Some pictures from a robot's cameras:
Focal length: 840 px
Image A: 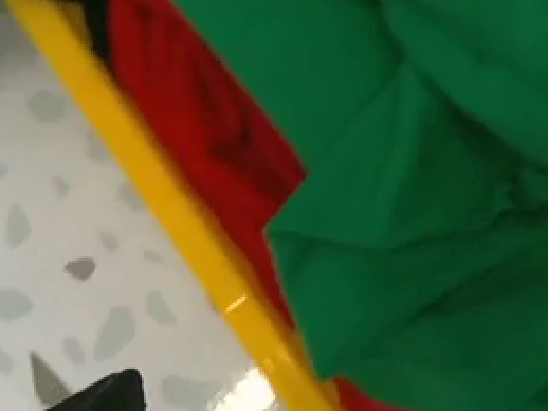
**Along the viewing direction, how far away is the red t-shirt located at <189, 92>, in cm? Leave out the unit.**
24.9

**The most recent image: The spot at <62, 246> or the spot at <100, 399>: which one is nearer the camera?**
spot at <100, 399>

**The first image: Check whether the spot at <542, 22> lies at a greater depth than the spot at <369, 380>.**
No.

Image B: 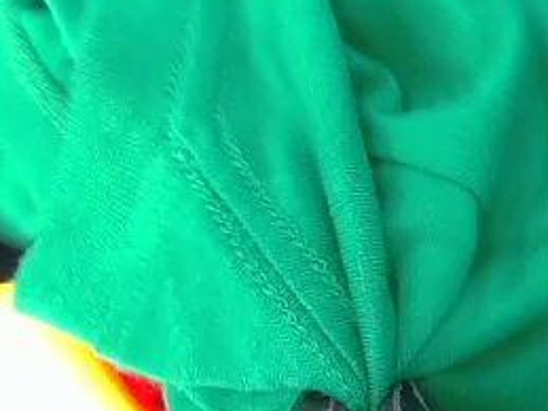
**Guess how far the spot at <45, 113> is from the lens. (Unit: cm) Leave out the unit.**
14.4

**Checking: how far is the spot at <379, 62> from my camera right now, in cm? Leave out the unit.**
13.5

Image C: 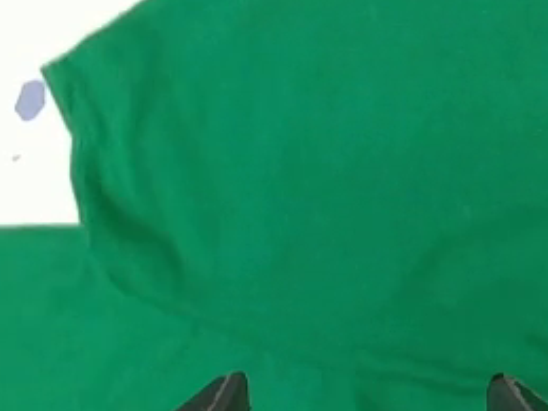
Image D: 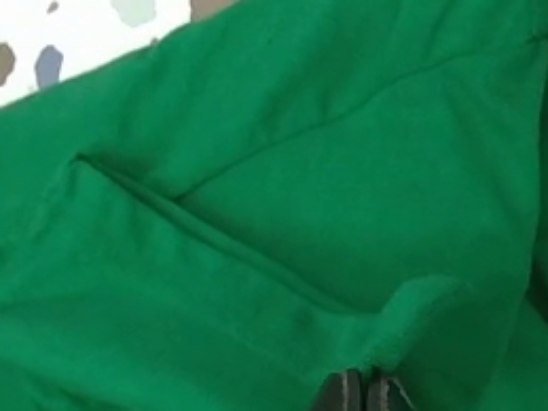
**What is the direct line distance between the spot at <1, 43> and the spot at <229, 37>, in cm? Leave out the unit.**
10.1

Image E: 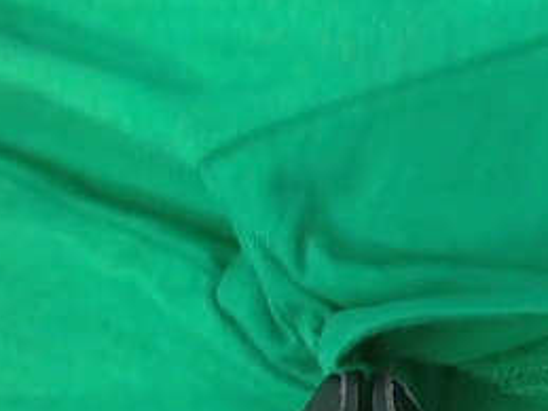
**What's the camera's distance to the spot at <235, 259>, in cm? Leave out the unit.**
17.1

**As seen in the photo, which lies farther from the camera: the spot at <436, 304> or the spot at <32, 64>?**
spot at <32, 64>

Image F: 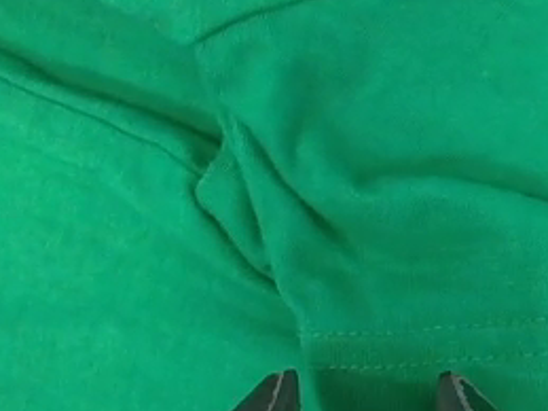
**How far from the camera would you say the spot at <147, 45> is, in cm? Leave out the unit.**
16.8

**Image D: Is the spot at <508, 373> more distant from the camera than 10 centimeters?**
Yes.

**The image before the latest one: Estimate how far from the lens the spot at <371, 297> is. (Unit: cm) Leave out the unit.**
15.6

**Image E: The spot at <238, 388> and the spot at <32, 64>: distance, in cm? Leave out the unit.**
8.0

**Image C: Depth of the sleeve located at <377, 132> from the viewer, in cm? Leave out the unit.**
25.1

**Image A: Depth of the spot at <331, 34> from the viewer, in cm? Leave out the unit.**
20.3

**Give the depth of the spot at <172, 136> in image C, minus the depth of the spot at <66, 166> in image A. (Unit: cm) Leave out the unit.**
-5.5

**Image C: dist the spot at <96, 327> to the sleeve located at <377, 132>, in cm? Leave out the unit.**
11.8

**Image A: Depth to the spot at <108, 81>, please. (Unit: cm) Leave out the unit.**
26.7

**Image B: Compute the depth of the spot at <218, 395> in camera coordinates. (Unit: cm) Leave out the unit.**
13.0

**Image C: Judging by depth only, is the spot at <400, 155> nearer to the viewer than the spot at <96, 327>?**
Yes.

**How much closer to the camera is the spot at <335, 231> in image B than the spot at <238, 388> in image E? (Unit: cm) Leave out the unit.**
5.5

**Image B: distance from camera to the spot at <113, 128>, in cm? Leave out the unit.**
12.7

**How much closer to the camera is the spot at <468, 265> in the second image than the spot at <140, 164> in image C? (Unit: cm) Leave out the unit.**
15.8

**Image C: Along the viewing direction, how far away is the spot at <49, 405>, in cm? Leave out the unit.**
29.9

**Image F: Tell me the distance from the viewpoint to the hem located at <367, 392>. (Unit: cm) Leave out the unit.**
15.6

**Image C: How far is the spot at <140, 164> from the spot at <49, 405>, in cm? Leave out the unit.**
9.3

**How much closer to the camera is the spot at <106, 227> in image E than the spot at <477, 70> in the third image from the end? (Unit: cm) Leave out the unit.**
3.8

